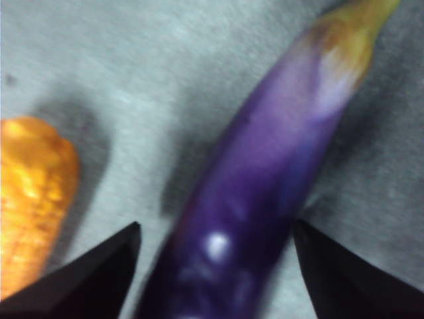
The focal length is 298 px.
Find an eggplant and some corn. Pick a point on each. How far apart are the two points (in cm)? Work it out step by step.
Eggplant: pixel (265, 186), depth ≈ 9.0 cm
Corn: pixel (29, 199), depth ≈ 12.0 cm
Offset in the image plane ≈ 8.9 cm
Depth offset = 12.0 - 9.0 = 3.0 cm
Straight-line distance = sqrt(offset in the image plane^2 + depth offset^2) = sqrt(8.9^2 + 3.0^2) = 9.4 cm
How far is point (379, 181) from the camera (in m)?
0.118
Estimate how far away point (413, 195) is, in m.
0.116
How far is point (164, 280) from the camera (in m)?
0.092
